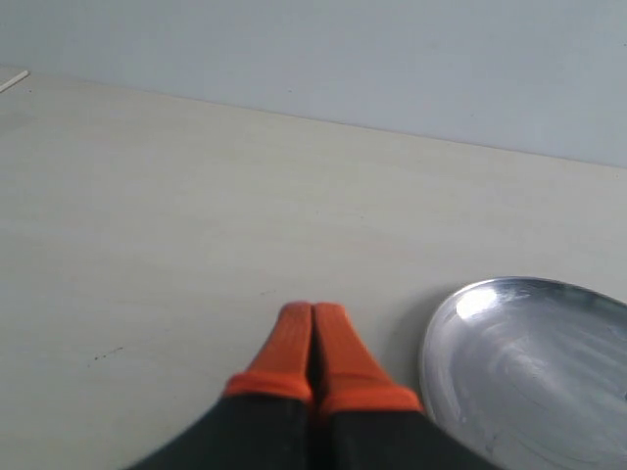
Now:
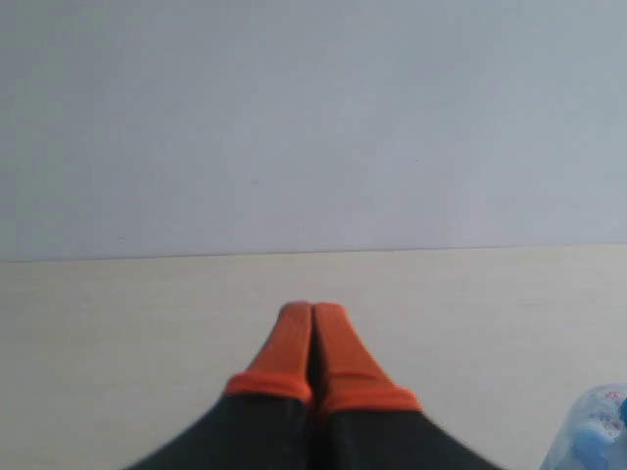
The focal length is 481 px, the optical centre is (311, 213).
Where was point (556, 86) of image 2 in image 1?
out of view
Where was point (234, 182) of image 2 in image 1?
[411, 39]
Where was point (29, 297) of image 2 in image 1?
[200, 121]
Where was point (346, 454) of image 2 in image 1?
on the gripper
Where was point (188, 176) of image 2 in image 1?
[366, 24]
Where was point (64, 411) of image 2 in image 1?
[227, 202]
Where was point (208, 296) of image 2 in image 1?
[365, 154]
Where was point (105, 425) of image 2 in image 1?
[265, 219]
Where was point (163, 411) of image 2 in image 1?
[320, 223]
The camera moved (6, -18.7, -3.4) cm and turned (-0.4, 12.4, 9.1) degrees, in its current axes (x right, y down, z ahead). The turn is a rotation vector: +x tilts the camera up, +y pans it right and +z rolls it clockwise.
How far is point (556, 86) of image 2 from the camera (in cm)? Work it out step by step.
Same point in image 1: out of view, so can't triangulate
Estimated depth ≈ 67.8 cm
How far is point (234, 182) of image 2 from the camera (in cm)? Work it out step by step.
Same point in image 1: (411, 39)
Lens distortion: small
With the camera's turn undone = (411, 39) rotated by (0.4, -12.4, -9.1) degrees = (278, 33)
Shift in y = 33 − 182 = -149 px
Pixels from centre = 33 − 213 = -180 px
Depth = (focal length × move down − pixels from centre × move ahead) / shift = (481 × (-18.7) − (-180) × (-3.4)) / (-149) = (-8994.7 − 612) / (-149) = -9606.7 / (-149) = 64.5 cm
